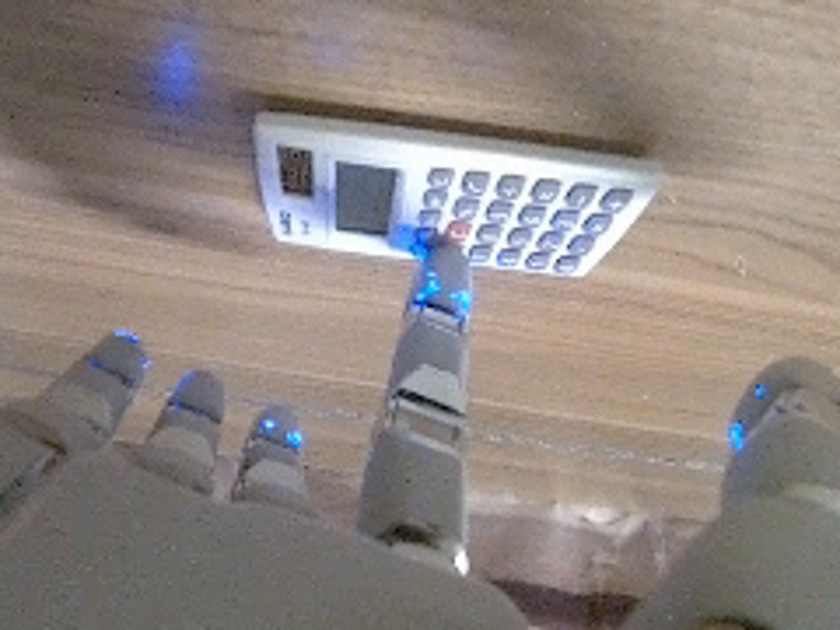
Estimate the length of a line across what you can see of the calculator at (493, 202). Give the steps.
Physical span ≈ 8.4 cm
Edges: (257, 174), (636, 220)
Span in pixels = √((636 − 257)² + (220 − 174)²) = 382 px
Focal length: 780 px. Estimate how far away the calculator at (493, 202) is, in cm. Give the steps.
Depth = focal length × physical span / span in pixels = 780 × 8.4 / 382 = 17.2 cm
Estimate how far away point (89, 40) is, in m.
0.14
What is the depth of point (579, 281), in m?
0.23
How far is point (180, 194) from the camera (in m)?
0.20
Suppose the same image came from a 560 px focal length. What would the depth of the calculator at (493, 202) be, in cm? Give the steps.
Depth = focal length × physical span / span in pixels = 560 × 8.4 / 382 = 12.3 cm
